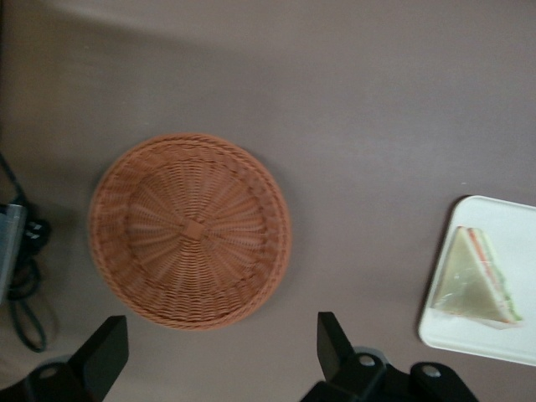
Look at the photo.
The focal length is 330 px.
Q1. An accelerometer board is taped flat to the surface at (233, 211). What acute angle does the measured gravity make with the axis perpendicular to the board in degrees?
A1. 1

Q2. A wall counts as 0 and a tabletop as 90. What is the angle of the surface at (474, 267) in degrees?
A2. 89

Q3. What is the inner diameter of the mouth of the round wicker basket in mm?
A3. 275

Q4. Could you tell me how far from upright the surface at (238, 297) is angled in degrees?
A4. 39

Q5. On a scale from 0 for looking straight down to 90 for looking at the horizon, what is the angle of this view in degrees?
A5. 8

